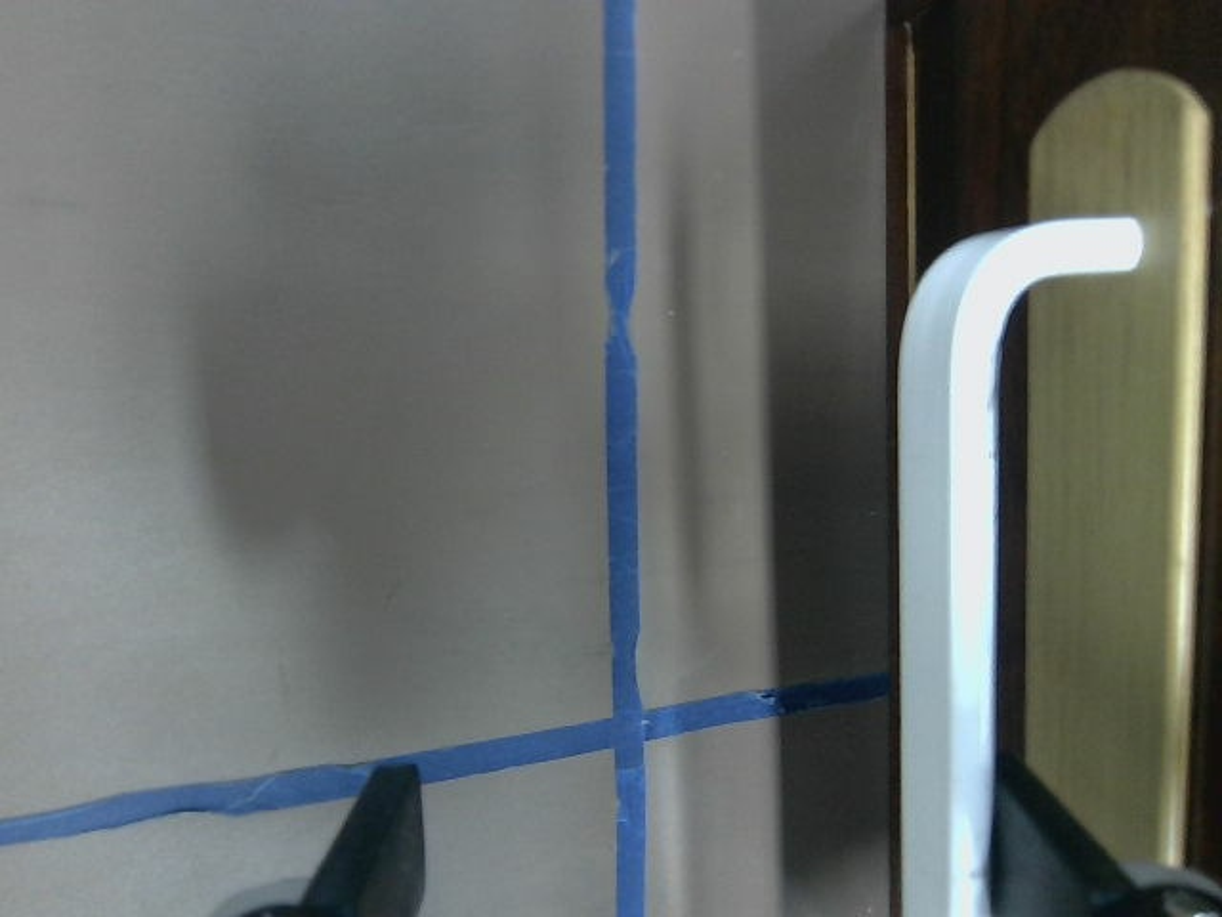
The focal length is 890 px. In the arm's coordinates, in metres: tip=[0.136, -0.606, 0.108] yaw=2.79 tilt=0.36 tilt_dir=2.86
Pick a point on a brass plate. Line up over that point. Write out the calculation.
Brass plate: pixel (1127, 476)
Where the gripper would land: (525, 622)
Offset right in the image ≈ 0.078 m
Offset up in the image ≈ 0.053 m
Image right, in the arm's axes = (cos(yaw), sin(yaw)) = (cos(2.79), sin(2.79)) = (-0.939, 0.344)
Image up, in the arm's axes = (-sin(yaw), cos(yaw)) = (-0.344, -0.939)
Move = offset right × image right + offset up × image up = 0.078 × (-0.939, 0.344) + 0.053 × (-0.344, -0.939) = (-0.091, -0.023) m
Target = tip + move = (0.136, -0.606) + (-0.091, -0.023) = (0.045, -0.629) m
Distance to move = √((-0.091)² + (-0.023)²) = 0.094 m
Already lined up (within 0.02 m)? 0.094 ≥ 0.02, so no
